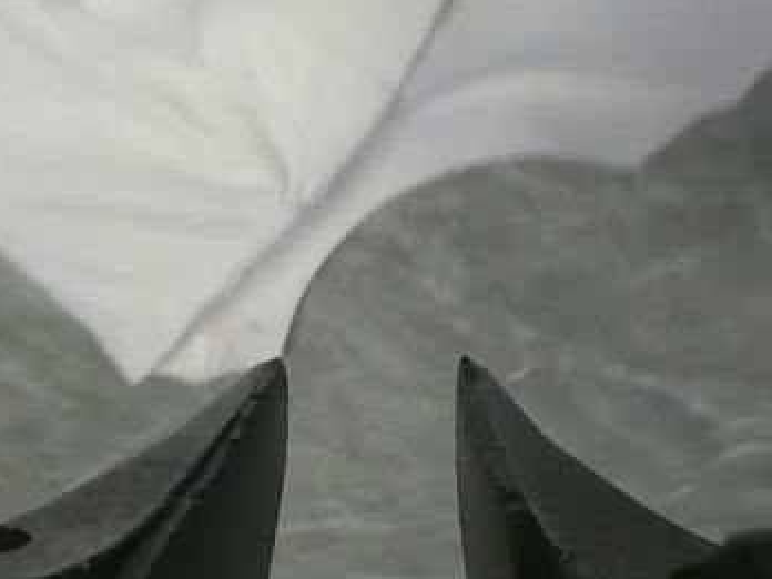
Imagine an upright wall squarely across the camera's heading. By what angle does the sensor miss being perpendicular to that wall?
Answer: roughly 43 deg
